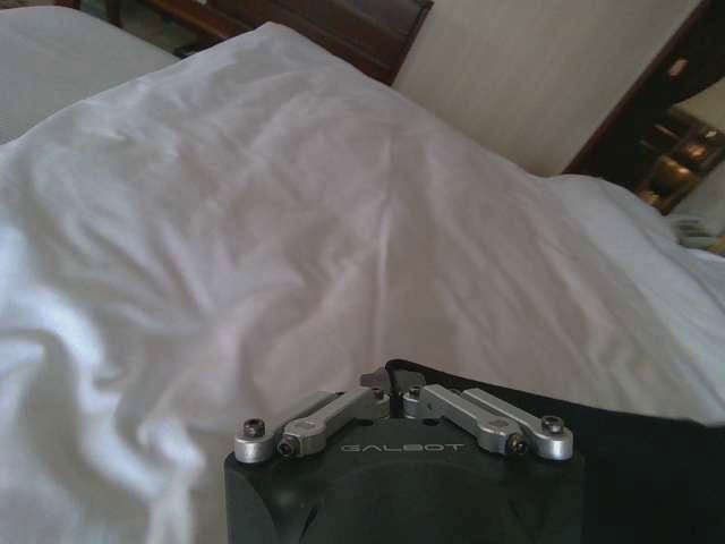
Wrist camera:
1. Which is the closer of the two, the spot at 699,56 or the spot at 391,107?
the spot at 391,107
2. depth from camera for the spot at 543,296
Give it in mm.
709 millimetres
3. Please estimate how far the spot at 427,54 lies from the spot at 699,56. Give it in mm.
1706 millimetres
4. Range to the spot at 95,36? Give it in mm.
1103 millimetres
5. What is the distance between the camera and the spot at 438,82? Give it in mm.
3156 millimetres
